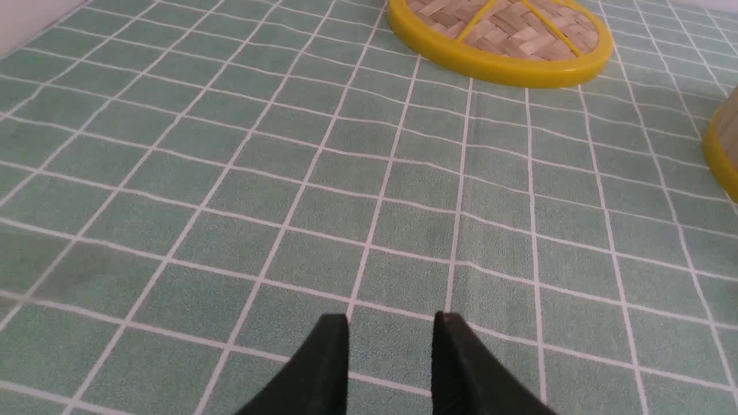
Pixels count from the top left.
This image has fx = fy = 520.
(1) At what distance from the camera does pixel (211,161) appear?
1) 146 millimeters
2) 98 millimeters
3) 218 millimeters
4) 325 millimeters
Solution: 4
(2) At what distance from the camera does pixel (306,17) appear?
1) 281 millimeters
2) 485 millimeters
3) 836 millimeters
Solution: 2
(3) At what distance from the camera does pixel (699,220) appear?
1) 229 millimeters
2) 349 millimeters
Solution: 2
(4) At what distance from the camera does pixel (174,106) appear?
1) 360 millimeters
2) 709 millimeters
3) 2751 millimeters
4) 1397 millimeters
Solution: 1
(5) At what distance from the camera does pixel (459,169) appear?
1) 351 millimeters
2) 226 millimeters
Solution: 1
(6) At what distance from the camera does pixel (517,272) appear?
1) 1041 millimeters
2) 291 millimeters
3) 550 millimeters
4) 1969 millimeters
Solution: 2
